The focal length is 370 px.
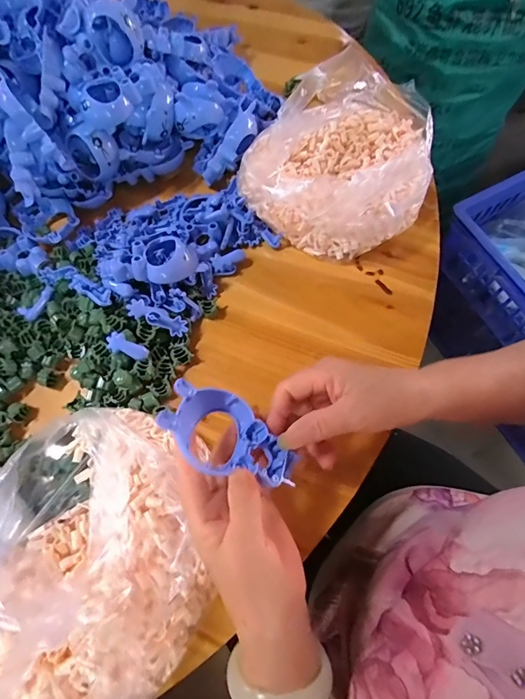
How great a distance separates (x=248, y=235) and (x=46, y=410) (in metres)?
0.280

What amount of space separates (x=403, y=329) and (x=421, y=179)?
0.543ft

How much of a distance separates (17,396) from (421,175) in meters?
0.471

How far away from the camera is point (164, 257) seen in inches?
15.69

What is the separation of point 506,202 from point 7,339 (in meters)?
1.063

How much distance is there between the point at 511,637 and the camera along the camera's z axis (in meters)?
0.207

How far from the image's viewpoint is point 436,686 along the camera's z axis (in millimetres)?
207

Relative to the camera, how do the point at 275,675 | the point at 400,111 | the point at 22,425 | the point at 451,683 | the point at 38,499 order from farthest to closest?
the point at 400,111
the point at 22,425
the point at 38,499
the point at 275,675
the point at 451,683

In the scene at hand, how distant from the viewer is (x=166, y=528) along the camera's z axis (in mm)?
284

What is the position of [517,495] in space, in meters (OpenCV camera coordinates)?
(0.182, 0.105, 0.268)

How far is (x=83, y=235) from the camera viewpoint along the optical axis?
0.437 meters

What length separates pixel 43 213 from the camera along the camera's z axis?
0.456 meters

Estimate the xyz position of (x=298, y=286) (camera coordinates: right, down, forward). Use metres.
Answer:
(0.038, -0.067, 0.400)

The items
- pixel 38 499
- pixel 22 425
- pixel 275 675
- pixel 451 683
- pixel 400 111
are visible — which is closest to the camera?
pixel 451 683

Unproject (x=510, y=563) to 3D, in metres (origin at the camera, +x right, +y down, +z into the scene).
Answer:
(0.152, 0.131, 0.229)

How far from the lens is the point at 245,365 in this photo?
370mm

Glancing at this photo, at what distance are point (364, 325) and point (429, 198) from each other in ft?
0.596

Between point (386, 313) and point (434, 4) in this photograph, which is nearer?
point (386, 313)

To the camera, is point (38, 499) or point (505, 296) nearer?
point (38, 499)

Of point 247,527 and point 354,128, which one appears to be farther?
point 354,128

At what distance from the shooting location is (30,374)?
379 millimetres

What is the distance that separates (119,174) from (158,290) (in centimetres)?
17.8

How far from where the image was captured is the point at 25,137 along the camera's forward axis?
38.5 cm
